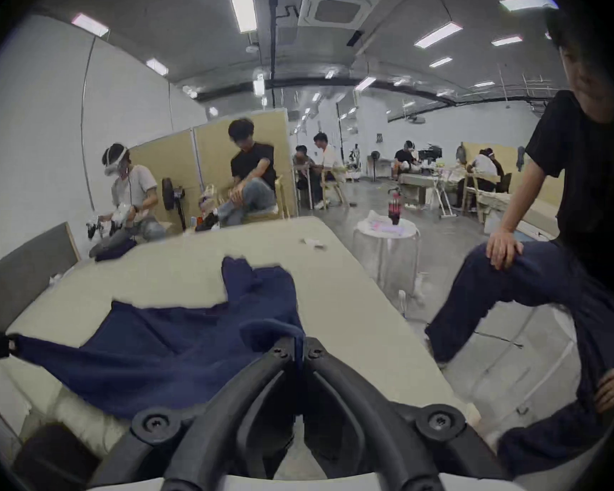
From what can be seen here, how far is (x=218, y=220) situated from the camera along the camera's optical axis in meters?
1.432

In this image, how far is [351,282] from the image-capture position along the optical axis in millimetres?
532

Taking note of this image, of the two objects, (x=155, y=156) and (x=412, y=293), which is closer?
(x=412, y=293)

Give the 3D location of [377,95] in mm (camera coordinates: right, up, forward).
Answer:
(2789, 5873, 6224)

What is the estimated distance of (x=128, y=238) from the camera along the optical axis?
1241mm

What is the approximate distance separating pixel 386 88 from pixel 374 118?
1315 millimetres

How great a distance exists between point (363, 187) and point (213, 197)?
466.5 centimetres

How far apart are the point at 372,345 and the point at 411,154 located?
179.54 inches

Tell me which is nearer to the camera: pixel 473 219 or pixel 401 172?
pixel 473 219

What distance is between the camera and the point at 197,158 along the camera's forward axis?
1815 mm

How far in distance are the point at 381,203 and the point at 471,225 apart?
1.687 meters

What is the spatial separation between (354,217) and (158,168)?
2563 millimetres

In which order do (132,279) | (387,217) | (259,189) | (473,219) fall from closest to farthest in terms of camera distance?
(132,279) → (387,217) → (259,189) → (473,219)

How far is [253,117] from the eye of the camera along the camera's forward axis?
1.716 m

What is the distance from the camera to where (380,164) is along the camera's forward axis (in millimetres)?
7091

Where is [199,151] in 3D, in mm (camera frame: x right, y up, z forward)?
(-1116, 1010, 1795)

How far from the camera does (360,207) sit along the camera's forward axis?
10.974ft

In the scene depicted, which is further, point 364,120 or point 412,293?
point 364,120

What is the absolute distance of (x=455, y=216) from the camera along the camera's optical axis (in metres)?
2.587

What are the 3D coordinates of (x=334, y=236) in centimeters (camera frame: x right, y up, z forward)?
(11.7, 3.8, 86.1)

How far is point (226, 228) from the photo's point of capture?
112.5 cm

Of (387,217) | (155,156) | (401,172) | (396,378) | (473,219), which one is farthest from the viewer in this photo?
(401,172)

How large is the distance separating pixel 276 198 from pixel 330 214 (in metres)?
1.613
